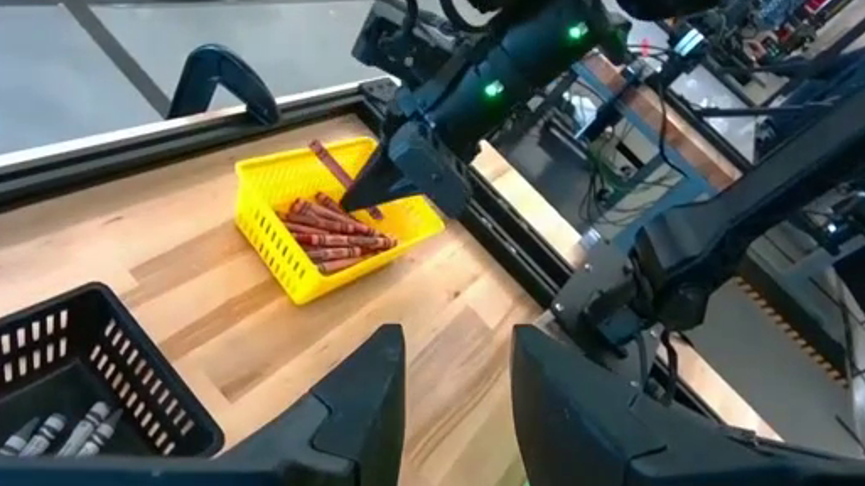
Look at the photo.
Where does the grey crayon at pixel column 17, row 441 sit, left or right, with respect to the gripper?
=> left
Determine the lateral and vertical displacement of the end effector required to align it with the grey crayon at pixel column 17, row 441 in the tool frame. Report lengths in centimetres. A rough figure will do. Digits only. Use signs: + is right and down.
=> [-21, 12]
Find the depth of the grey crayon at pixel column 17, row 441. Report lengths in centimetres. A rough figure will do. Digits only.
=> 27
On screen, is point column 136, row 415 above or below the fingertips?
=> below
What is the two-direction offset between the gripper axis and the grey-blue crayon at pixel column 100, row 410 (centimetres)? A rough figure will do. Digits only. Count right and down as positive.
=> [-18, 12]
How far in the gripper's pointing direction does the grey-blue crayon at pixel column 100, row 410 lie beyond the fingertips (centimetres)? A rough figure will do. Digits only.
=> 15
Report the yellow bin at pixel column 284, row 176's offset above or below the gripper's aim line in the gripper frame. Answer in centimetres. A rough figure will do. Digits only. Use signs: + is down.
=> 3
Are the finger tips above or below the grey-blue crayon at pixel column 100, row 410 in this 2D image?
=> above
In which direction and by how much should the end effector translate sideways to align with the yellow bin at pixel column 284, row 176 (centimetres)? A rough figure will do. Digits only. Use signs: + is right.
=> -12
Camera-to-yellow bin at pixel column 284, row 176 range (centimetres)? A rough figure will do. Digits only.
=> 44
